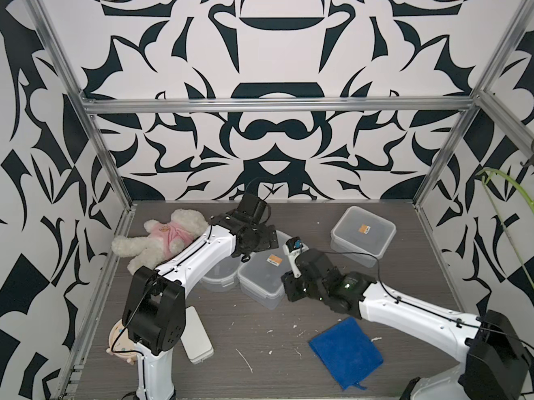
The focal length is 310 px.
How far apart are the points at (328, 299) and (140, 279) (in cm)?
35.3
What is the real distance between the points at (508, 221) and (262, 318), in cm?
73.0
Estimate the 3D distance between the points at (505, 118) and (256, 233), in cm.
72.5
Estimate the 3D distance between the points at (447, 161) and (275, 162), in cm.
61.4
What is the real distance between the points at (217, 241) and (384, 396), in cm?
61.4
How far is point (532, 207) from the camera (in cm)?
71.6
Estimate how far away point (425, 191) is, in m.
1.205
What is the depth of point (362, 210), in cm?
110.6
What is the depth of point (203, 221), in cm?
107.4
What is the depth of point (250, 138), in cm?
106.3
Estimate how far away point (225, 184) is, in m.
1.201
